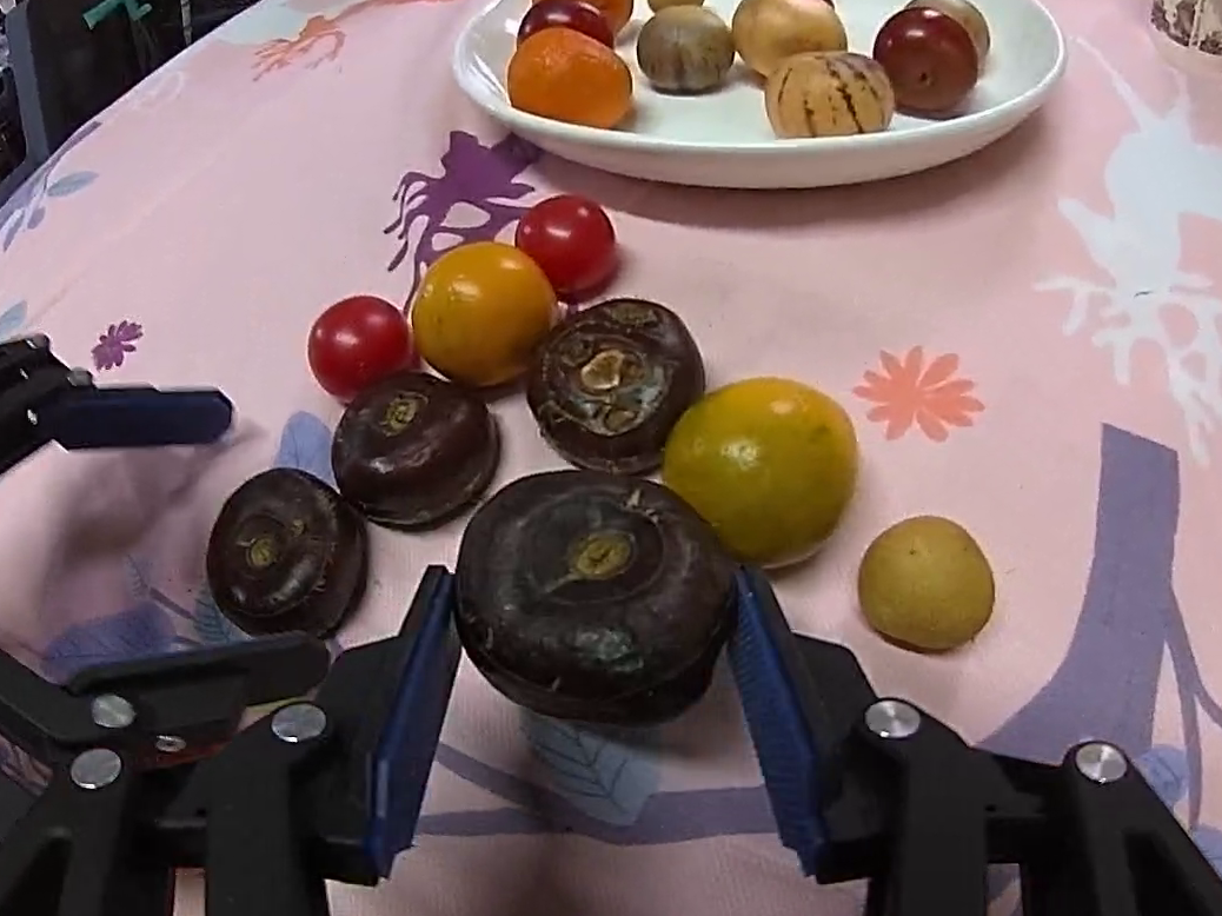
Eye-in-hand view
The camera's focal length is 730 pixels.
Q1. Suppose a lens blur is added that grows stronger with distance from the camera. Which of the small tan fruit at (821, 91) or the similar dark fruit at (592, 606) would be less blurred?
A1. the similar dark fruit

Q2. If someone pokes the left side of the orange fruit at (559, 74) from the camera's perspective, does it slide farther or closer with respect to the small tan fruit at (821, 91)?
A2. closer

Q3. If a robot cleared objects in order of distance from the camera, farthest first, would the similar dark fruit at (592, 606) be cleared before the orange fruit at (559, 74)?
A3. no

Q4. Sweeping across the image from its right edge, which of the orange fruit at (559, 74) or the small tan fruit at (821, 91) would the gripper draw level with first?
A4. the small tan fruit

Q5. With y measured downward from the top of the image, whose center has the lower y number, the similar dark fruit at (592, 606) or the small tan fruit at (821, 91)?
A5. the small tan fruit

